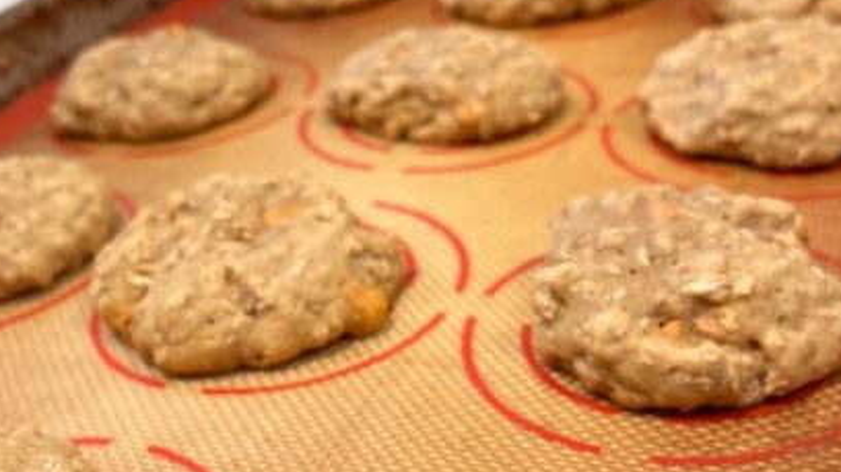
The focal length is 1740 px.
| the oatmeal cookie seen at 246,275 z distance from camera | 0.35 m |
| pixel 786,357 z-depth | 0.32 m |
| pixel 501,122 depth | 0.41 m |
| lens-to-pixel 330,425 distance | 0.34 m |
| pixel 75,334 depth (from camera) | 0.37 m |
